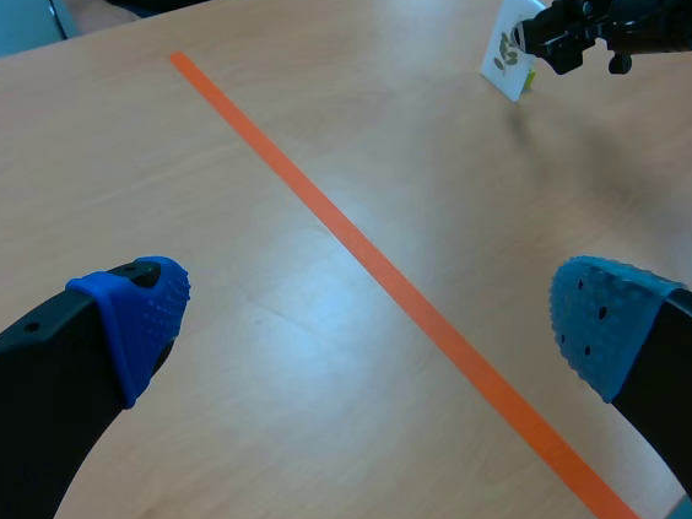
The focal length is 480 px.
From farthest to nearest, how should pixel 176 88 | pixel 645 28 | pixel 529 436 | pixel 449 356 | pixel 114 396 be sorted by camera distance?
pixel 176 88 → pixel 645 28 → pixel 449 356 → pixel 529 436 → pixel 114 396

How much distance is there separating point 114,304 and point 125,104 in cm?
45.4

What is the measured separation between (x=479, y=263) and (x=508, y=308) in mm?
43

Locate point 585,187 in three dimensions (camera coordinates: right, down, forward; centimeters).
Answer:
(21.6, -6.5, 43.8)

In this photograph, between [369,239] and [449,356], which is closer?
[449,356]

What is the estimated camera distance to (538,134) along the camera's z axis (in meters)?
0.48

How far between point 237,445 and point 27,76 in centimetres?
45.3

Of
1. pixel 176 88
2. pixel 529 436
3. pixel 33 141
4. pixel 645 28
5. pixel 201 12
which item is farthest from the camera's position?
pixel 201 12

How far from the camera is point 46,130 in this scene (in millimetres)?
442

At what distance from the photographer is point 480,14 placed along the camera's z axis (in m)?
0.62

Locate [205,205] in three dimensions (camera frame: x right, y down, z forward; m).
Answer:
(-0.117, -0.045, 0.397)

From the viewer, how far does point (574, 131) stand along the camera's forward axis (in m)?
0.49

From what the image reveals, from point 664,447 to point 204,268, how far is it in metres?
0.32

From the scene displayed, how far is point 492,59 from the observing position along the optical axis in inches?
20.54

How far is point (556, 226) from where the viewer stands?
407 millimetres

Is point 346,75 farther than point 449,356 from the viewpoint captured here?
Yes

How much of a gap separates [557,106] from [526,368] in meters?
0.32

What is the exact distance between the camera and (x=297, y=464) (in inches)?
11.07

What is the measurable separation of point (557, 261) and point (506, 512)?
194 millimetres

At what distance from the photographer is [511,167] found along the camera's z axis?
0.45m

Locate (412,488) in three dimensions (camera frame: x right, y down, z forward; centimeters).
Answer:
(3.8, 13.1, 27.7)

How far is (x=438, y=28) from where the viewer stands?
593 mm

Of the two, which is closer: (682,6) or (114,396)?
(114,396)
